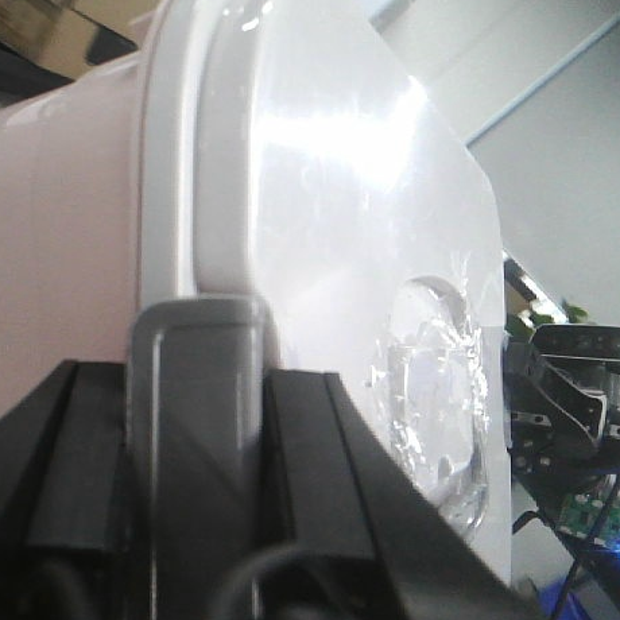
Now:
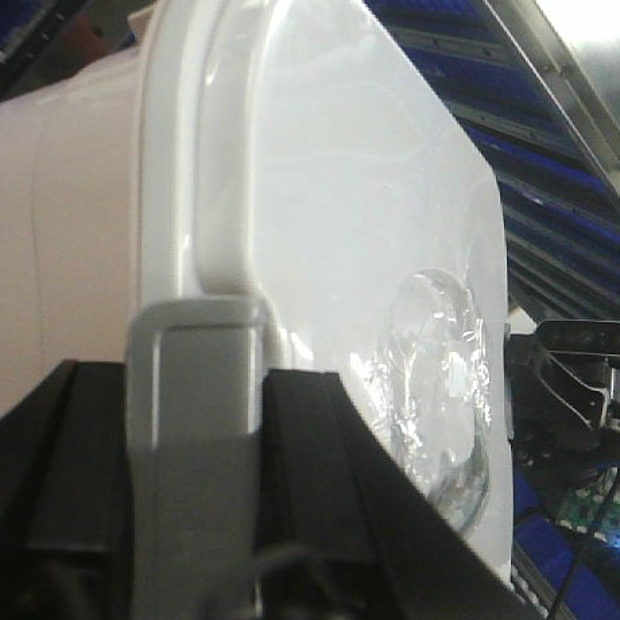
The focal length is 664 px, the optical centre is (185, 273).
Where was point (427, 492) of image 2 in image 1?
[427, 494]
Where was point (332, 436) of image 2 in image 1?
on the gripper
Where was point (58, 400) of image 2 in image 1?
on the gripper
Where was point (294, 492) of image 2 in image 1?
on the gripper
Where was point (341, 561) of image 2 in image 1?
on the gripper
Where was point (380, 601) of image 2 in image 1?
on the gripper
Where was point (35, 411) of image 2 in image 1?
on the gripper
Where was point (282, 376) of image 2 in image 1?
on the gripper
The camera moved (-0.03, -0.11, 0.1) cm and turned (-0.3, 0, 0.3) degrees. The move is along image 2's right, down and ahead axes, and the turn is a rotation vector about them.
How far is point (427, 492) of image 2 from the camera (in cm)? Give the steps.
Same point in image 1: (427, 494)
Lens distortion: small
Without the rotation = (427, 494) rotated by (0.3, 0, -0.3) degrees = (428, 489)
Disparity in y = 489 - 492 = -3 px, too small to triangulate
Estimated depth ≈ 19.3 cm
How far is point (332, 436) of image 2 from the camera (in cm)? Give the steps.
Same point in image 1: it moves with the camera, so can't triangulate
Estimated depth ≈ 8.9 cm
